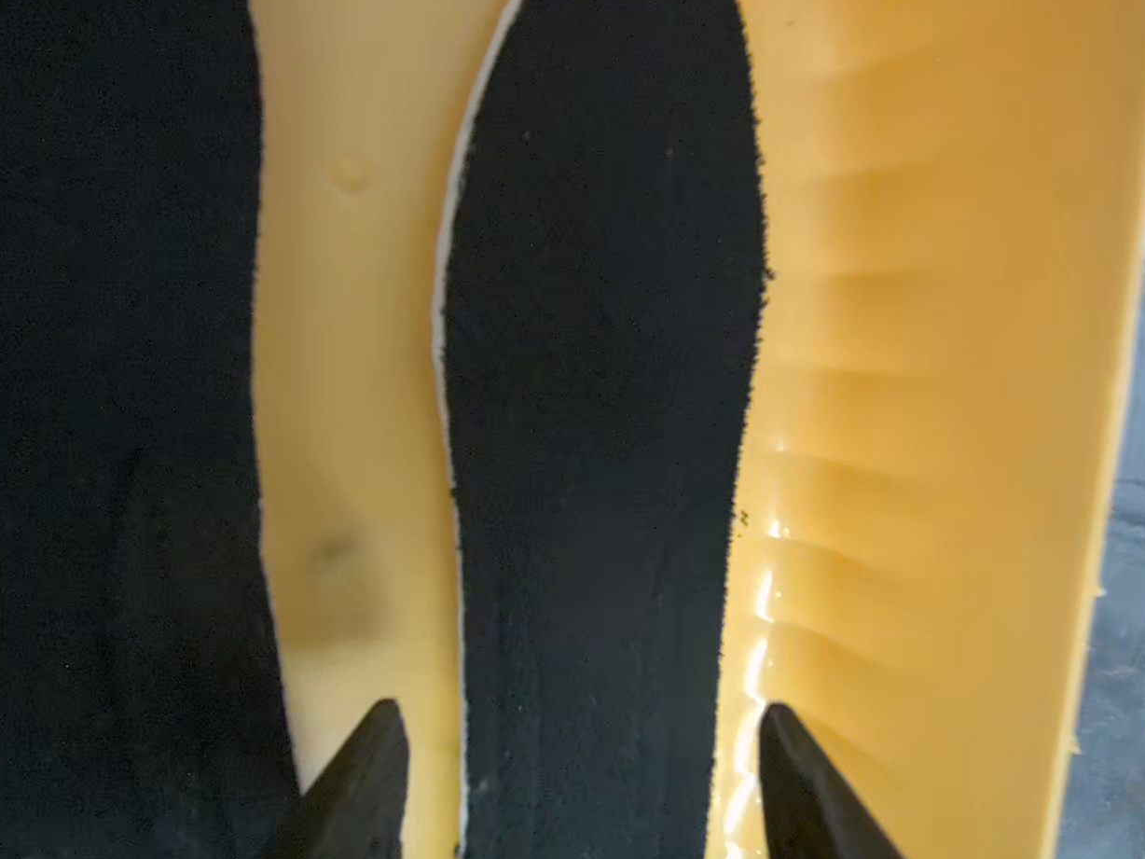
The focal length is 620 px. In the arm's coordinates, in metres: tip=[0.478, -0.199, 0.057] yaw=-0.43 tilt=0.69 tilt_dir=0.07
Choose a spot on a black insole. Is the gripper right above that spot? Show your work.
Black insole: pixel (602, 284)
Going straight down, the gripper lands at: (518, 668)
Gap right in the image: about 0.018 m
Gap up in the image: about 0.064 m
Image right, in the arm's axes = (cos(yaw), sin(yaw)) = (cos(-0.43), sin(-0.43)) = (0.909, -0.417)
Image up, in the arm's axes = (-sin(yaw), cos(yaw)) = (0.417, 0.909)
Move = gap right * image right + gap up * image up = 0.018 * (0.909, -0.417) + 0.064 * (0.417, 0.909) = (0.043, 0.051) m
Goal = tip + move = (0.478, -0.199) + (0.043, 0.051) = (0.521, -0.148) m
Length of the move = sqrt(0.043^2 + 0.051^2) = 0.067 m
Lined up (within 0.02 m)? 0.067 >= 0.02, so no
